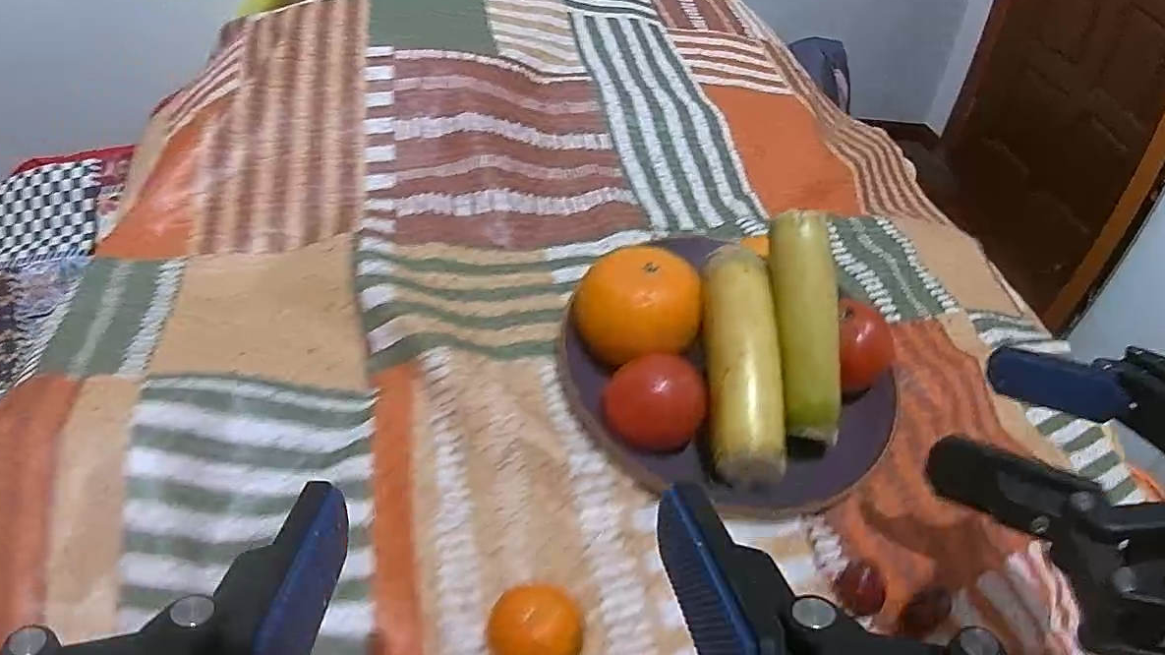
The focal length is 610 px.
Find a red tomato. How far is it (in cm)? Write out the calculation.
Location: (654, 401)
Edges: (603, 403), (706, 403)
Apparent size = 706 − 603 = 103 px
Actual size ≈ 4.7 cm
Depth = focal length × actual size / apparent size = 610 × 4.7 / 103 = 27.8 cm
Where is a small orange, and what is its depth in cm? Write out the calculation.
Location: (638, 300)
Edges: (573, 318), (701, 289)
Apparent size = √((701 − 573)² + (318 − 289)²) = 131 px
Actual size ≈ 6.6 cm
Depth = focal length × actual size / apparent size = 610 × 6.6 / 131 = 30.7 cm
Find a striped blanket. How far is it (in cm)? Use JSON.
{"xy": [343, 251], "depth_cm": 35.8}
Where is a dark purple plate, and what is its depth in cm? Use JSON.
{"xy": [818, 477], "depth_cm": 26.0}
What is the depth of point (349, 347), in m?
0.325
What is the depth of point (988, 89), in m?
1.463
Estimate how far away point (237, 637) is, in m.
0.069
